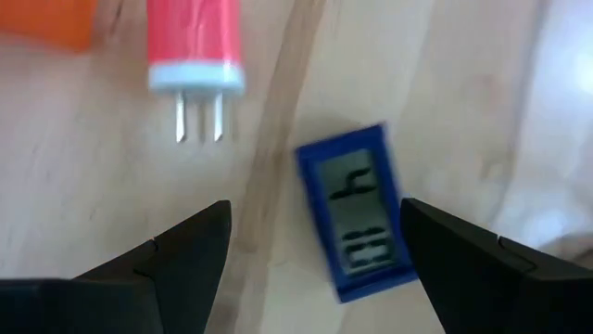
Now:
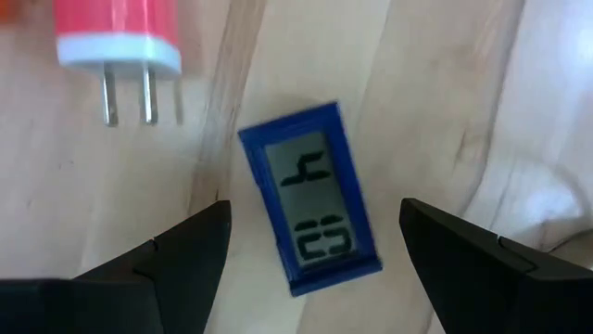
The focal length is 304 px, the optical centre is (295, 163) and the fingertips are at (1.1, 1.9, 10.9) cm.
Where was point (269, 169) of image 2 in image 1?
[320, 183]
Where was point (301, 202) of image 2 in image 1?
[348, 214]
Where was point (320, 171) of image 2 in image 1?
[365, 185]
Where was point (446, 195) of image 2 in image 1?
[475, 209]
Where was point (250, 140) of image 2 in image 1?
[305, 156]
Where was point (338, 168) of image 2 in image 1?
[382, 183]
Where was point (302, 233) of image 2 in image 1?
[348, 243]
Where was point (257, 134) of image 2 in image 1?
[312, 150]
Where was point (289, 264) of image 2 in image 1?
[336, 272]
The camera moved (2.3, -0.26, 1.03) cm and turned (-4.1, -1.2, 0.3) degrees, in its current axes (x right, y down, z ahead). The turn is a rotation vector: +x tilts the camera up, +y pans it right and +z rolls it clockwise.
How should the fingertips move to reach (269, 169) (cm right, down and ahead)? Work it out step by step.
Match in image 1: (320, 183)
Lens distortion: small
With the camera's turn undone = (320, 183) rotated by (4.1, 1.2, -0.3) degrees = (326, 161)
Disparity in x = 326 - 269 = 57 px
Pixels from centre = 326 - 295 = 31 px
Depth = (focal length · move right - pixels from centre · move ahead) / disparity = (304 · 2.3 - 31 · 1.03) / 57 = (699.2 - 31.93) / 57 = 667.27 / 57 = 11.7 cm
Right of the camera = (x - centre x) · depth / focal length = (269 - 295) · 11.7 / 304 = -1.0 cm
Down from the camera = (y - centre y) · depth / focal length = (169 - 163) · 11.7 / 304 = 0.2 cm
From the fingertips = (right, down, depth) - fingertips = (-1.0, 0.2, 11.7) - (1.1, 1.9, 10.9) = (-2.1, -1.7, 0.8) cm
Between the fingers? maybe
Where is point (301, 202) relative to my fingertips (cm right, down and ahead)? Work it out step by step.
Match in image 1: (348, 214)
Lens distortion: small
With the camera's turn undone = (348, 214) rotated by (4.1, 1.2, -0.3) degrees = (354, 192)
Disparity in x = 354 - 301 = 53 px
Pixels from centre = 354 - 295 = 59 px
Depth = (focal length · move right - pixels from centre · move ahead) / disparity = (304 · 2.3 - 59 · 1.03) / 53 = (699.2 - 60.77) / 53 = 638.43 / 53 = 12.0 cm
Right of the camera = (x - centre x) · depth / focal length = (301 - 295) · 12.0 / 304 = 0.2 cm
Down from the camera = (y - centre y) · depth / focal length = (202 - 163) · 12.0 / 304 = 1.5 cm
From the fingertips = (right, down, depth) - fingertips = (0.2, 1.5, 12.0) - (1.1, 1.9, 10.9) = (-0.9, -0.4, 1.1) cm
Between the fingers? maybe
